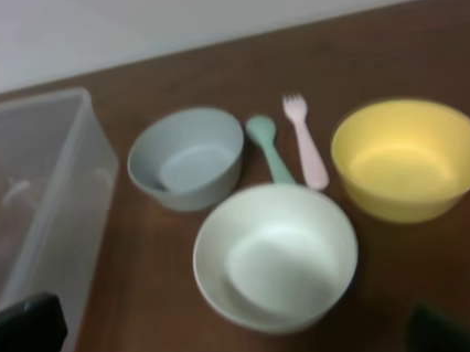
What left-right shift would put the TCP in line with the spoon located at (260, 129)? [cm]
3.3 cm to the right

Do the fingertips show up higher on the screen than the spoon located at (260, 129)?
no

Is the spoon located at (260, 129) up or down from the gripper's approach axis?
down

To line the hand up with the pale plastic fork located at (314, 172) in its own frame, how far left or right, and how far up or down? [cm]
8.2 cm to the right, then 5.5 cm down

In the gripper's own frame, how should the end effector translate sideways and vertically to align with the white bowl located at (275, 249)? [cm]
3.8 cm to the right, then 10.1 cm down

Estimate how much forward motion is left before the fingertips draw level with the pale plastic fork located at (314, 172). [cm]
25.8 cm

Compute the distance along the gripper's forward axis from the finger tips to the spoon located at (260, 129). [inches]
12.9 in

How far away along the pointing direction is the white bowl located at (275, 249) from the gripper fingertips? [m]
0.191 m

